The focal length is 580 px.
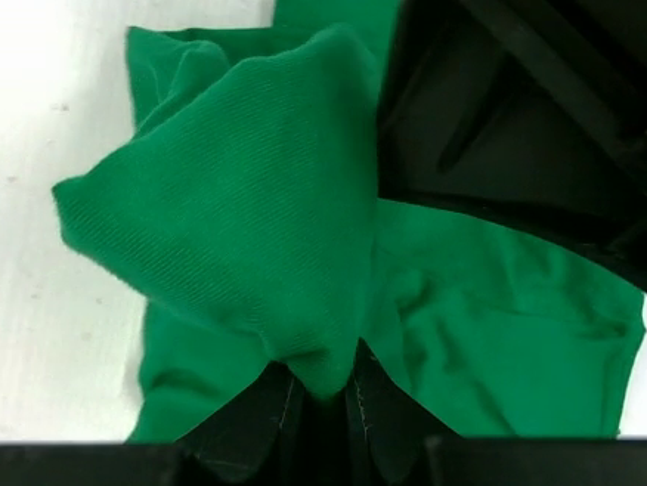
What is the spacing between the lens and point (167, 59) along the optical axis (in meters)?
0.214

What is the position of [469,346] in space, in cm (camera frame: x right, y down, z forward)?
(6.7, 4.8, 26.8)

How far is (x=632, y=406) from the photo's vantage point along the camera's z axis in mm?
330

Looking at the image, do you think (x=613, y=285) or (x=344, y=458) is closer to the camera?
(x=344, y=458)

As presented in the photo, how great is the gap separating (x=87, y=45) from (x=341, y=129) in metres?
0.150

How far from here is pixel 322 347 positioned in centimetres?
11.1

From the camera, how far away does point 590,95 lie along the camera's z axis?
9.1cm

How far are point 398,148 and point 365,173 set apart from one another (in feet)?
0.097

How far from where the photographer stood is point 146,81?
0.224 meters

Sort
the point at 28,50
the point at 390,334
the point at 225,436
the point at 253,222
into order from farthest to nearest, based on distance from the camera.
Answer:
the point at 390,334
the point at 28,50
the point at 253,222
the point at 225,436

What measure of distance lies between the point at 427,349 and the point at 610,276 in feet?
0.312

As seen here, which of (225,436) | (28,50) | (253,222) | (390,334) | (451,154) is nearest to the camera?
(225,436)

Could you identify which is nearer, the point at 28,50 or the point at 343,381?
the point at 343,381

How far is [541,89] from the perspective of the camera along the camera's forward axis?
0.115m

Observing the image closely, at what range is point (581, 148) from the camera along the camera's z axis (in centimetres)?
11.3

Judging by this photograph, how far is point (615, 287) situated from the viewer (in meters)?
0.276

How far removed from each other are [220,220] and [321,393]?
0.038 m

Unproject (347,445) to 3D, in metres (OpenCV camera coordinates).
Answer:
(0.005, 0.039, 0.110)

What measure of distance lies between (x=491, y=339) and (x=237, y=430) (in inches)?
8.17

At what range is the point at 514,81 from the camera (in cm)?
11.9

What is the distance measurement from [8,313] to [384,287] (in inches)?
6.33

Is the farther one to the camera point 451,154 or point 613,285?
point 613,285

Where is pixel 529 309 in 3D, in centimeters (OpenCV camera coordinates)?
(9.8, 3.2, 27.5)
